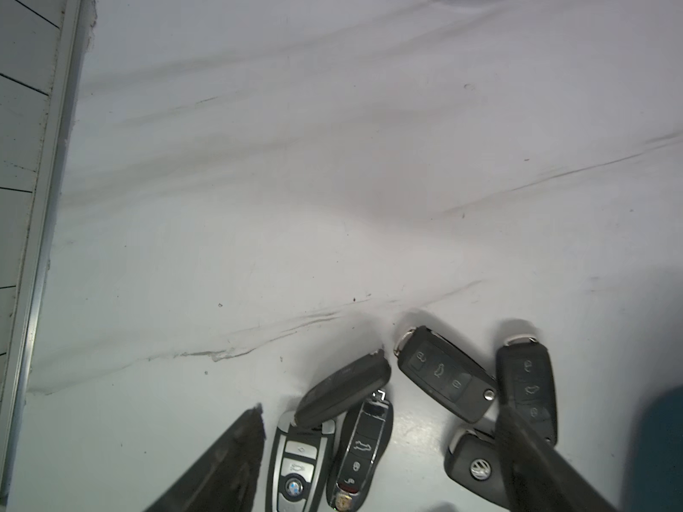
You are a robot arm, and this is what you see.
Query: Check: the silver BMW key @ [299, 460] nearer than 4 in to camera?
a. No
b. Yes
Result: a
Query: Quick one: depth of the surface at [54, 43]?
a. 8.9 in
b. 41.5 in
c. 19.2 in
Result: a
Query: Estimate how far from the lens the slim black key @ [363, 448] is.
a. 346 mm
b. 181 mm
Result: b
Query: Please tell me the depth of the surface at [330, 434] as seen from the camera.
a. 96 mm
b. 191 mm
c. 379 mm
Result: b
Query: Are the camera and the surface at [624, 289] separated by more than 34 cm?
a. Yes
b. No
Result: b
